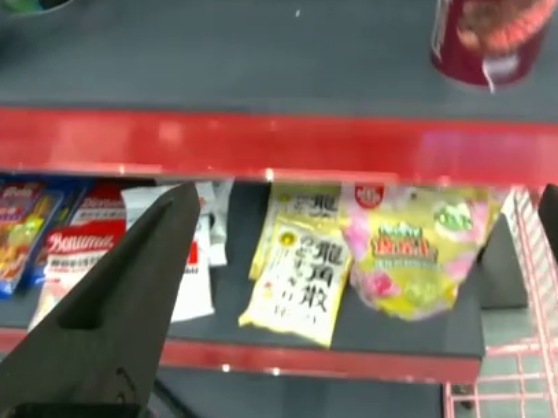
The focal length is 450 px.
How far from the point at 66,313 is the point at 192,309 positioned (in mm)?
594

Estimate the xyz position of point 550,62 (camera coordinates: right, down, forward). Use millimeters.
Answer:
(172, -94, 270)

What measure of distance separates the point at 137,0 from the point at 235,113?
0.602 feet

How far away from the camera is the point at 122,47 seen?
1.146 feet

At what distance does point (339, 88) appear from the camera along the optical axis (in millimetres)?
282

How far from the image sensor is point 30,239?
0.759 meters

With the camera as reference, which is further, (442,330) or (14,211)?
(14,211)

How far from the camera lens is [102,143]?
310 mm

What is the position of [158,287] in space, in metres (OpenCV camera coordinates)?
(-0.026, 0.017, 0.101)

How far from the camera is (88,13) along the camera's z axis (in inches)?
15.38

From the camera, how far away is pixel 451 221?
49.3 cm

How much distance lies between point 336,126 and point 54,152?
190 mm

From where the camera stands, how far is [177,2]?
38.6 cm

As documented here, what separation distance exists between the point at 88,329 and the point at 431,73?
0.258 m

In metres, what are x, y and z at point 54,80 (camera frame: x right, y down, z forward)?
(-0.152, -0.088, 0.330)

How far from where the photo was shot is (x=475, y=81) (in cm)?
26.0

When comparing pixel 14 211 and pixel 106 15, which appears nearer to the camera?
pixel 106 15

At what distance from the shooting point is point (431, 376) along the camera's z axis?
59.9 cm

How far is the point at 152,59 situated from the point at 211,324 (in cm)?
42.1

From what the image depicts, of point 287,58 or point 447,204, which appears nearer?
point 287,58

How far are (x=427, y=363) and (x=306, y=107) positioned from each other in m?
0.453

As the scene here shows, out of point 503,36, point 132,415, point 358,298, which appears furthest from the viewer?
point 358,298

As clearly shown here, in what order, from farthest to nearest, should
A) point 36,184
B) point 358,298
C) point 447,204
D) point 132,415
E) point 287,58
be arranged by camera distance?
1. point 36,184
2. point 358,298
3. point 447,204
4. point 287,58
5. point 132,415
